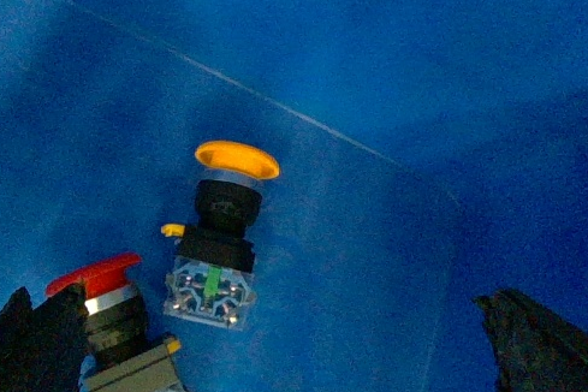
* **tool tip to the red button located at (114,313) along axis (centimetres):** 6.1
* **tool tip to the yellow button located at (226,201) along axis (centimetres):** 10.4
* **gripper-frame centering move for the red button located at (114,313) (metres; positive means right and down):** [-0.061, 0.063]
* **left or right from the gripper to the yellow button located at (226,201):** left
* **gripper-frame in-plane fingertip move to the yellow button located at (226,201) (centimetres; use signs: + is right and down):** [-1.9, 3.8]
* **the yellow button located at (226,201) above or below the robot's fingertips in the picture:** above
